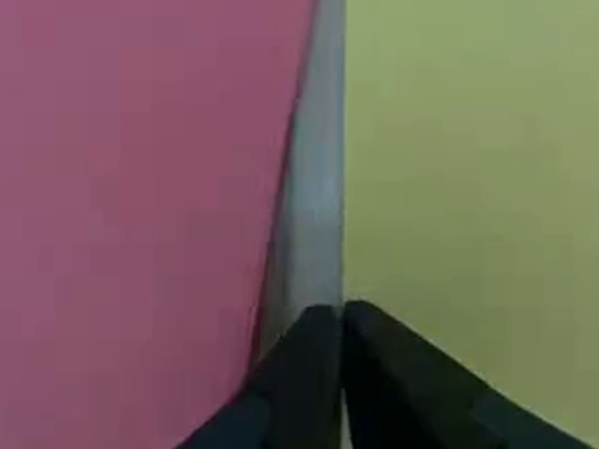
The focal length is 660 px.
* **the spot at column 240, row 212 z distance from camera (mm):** 100
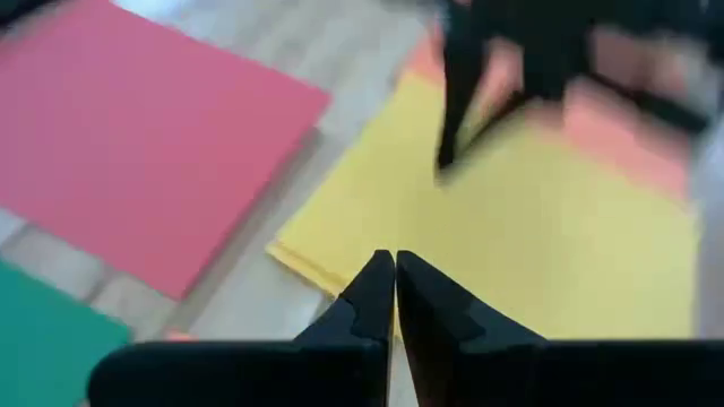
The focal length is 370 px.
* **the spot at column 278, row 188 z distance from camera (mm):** 305
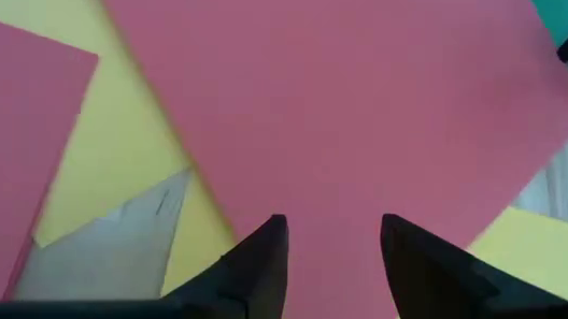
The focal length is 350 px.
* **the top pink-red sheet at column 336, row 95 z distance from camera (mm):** 175
